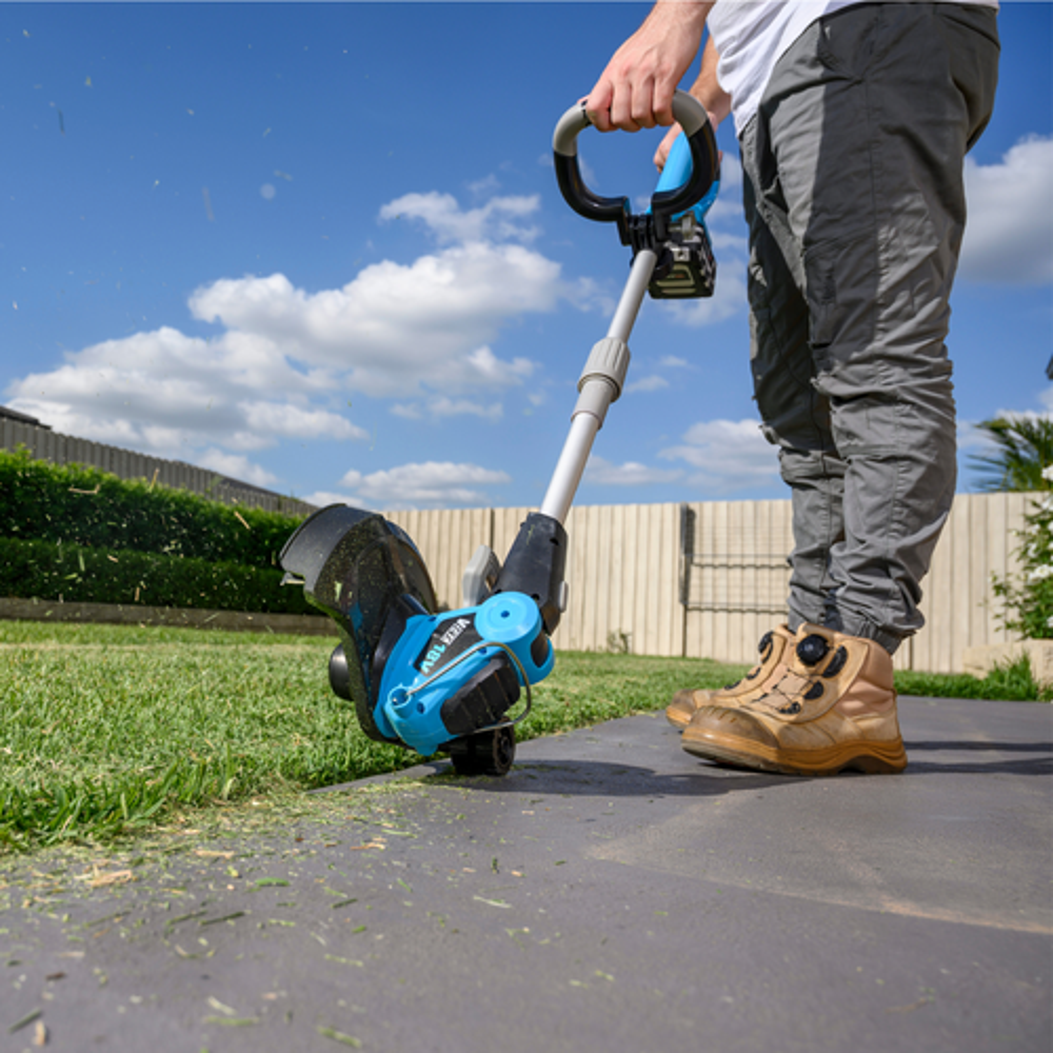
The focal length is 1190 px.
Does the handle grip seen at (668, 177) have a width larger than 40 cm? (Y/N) N
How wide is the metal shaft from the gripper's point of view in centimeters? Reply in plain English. The real-world width of the metal shaft is close to 3 cm.
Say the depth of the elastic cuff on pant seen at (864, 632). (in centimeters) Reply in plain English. In this image, the depth of the elastic cuff on pant seen at (864, 632) is roughly 151 cm.
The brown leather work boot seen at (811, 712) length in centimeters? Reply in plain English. At its longest, the brown leather work boot seen at (811, 712) measures roughly 27 cm.
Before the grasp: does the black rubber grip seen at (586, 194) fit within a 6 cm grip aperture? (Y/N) Y
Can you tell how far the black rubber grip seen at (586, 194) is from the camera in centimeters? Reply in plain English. The black rubber grip seen at (586, 194) is at a depth of 164 cm.
